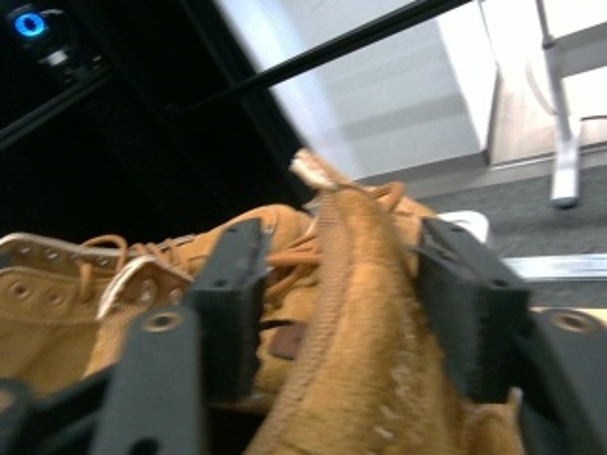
> Does the gap between the lens and the point at x=547, y=207 exceed 3 m?
A. Yes
B. No
B. No
> I'd like to know the distance between the point at x=312, y=29 and the point at x=82, y=95.
A. 1.26 m
B. 0.33 m
C. 0.51 m
D. 0.81 m
D. 0.81 m
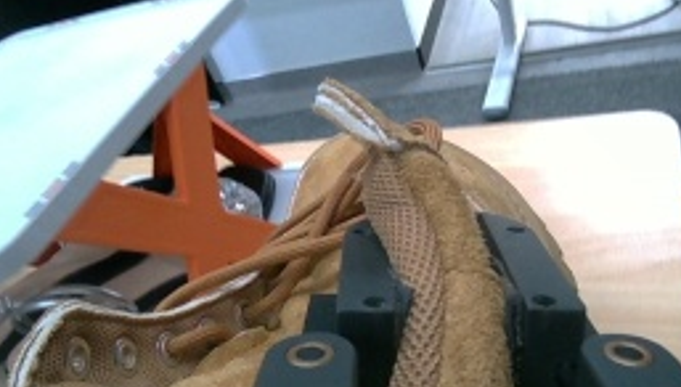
> Does the gap between the lens and the point at x=446, y=253 exceed 0.2 m?
A. Yes
B. No
B. No
> I'd like to know the distance between the point at x=459, y=353 and the point at x=446, y=253.
0.02 m
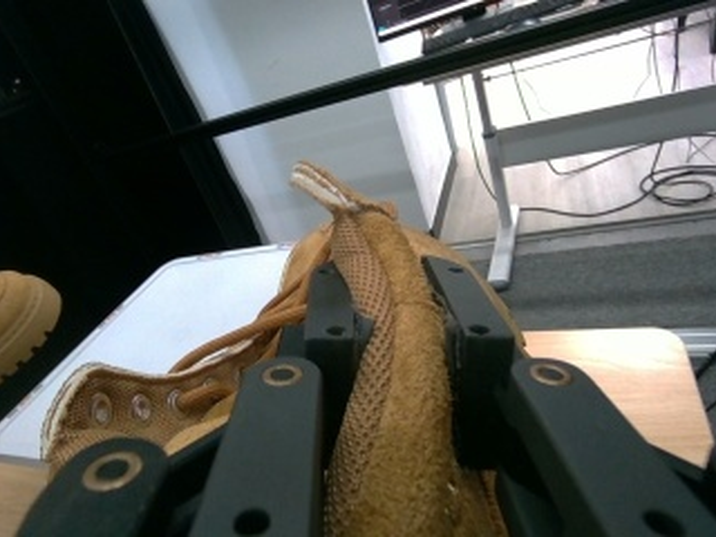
> Does the gap between the lens and the point at x=368, y=470 exceed 0.04 m?
A. Yes
B. No
A. Yes
> I'd like to know the distance between the point at x=699, y=206 and the point at x=374, y=189.
A. 1.08 m
B. 0.59 m
A. 1.08 m
